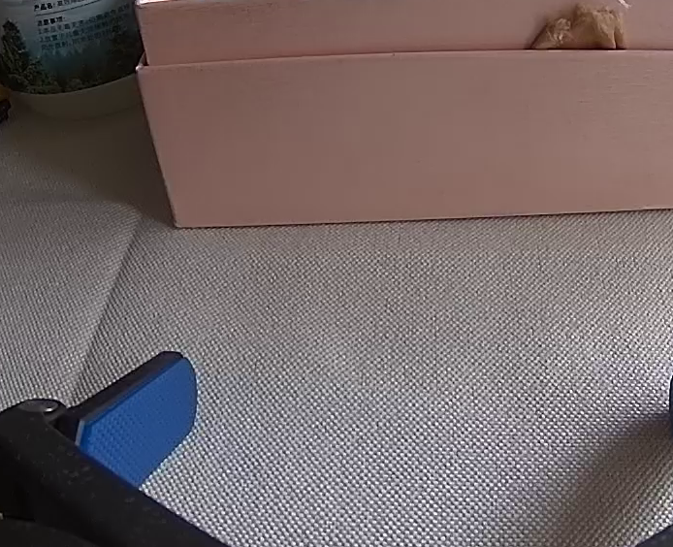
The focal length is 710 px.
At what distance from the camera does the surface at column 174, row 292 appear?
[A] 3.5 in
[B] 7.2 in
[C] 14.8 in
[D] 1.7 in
B
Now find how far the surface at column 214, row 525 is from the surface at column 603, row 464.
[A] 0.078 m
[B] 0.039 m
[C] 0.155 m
A
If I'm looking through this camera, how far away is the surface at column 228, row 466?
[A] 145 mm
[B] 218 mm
A
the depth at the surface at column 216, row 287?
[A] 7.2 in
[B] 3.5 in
A
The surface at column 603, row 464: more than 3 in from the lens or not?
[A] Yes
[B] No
A
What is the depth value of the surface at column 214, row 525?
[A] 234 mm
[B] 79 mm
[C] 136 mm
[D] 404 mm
C
